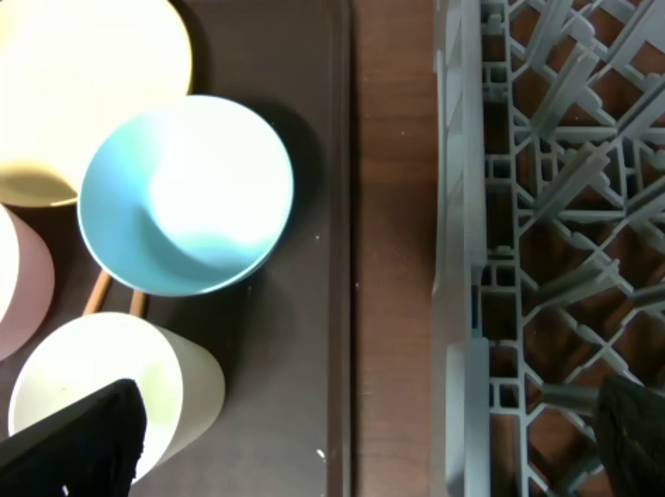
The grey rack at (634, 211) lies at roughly 0.258 m from the camera.
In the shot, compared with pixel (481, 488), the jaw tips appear higher.
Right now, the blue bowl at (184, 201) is 0.235 m from the gripper tips.
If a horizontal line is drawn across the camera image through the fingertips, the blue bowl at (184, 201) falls above it.
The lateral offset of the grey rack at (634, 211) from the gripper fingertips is 0.155 m right.
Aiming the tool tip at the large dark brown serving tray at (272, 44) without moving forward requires 0.066 m left and 0.071 m up.
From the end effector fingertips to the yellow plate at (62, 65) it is 0.370 m.
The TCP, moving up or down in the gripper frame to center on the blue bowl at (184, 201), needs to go 0.021 m down.
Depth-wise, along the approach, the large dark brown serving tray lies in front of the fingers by 0.289 m.
